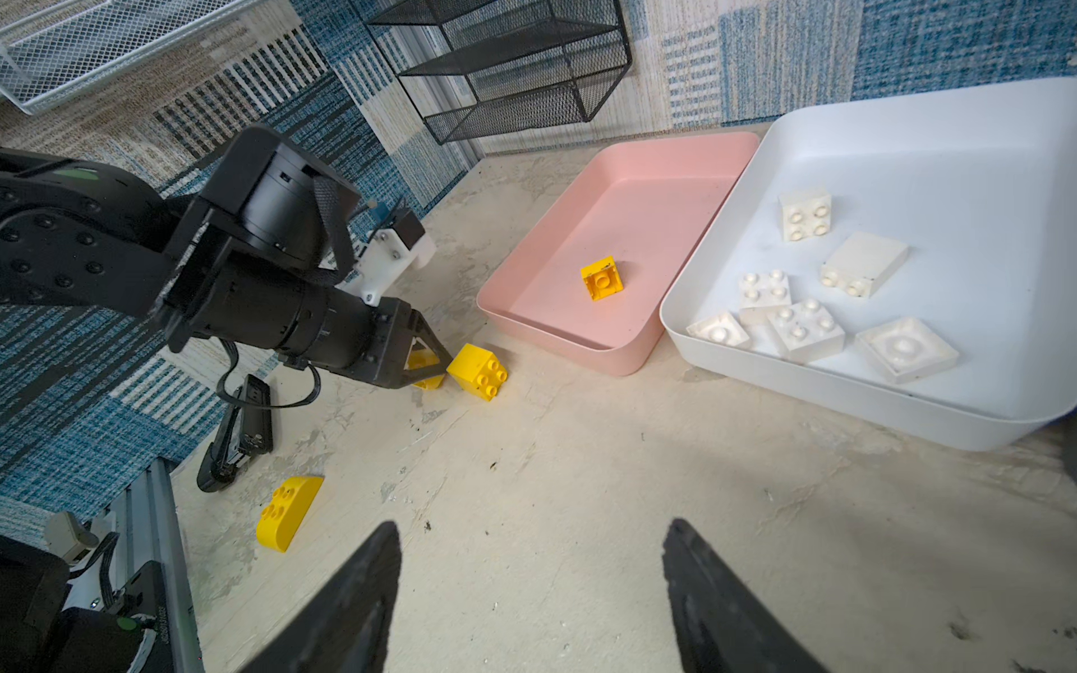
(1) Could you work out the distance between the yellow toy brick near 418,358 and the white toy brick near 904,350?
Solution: approximately 364 millimeters
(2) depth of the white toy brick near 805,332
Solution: approximately 238 millimeters
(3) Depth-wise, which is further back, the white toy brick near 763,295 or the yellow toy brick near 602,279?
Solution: the yellow toy brick
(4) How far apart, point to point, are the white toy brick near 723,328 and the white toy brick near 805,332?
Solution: approximately 50 millimeters
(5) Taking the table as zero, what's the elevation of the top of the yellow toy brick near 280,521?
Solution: approximately 22 millimeters
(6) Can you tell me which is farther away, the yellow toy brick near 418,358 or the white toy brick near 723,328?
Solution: the yellow toy brick
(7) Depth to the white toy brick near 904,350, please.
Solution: approximately 221 millimeters
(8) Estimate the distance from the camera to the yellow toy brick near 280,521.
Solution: approximately 339 millimeters
